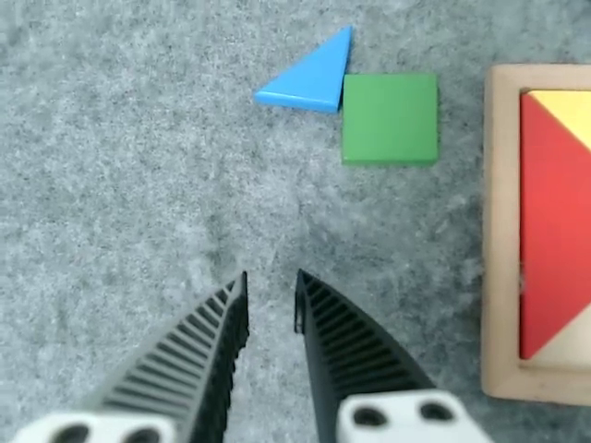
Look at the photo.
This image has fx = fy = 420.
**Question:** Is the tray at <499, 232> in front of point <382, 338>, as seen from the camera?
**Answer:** nope

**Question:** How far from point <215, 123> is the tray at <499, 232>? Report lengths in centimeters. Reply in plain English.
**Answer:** That's roughly 10.1 cm.

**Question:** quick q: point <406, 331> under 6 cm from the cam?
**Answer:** nope

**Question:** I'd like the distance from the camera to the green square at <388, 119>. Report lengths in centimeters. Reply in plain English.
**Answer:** 13.9 cm from the camera.

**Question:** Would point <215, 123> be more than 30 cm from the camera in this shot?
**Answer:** nope

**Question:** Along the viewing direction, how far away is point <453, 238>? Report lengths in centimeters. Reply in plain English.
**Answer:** Close to 14.3 cm.

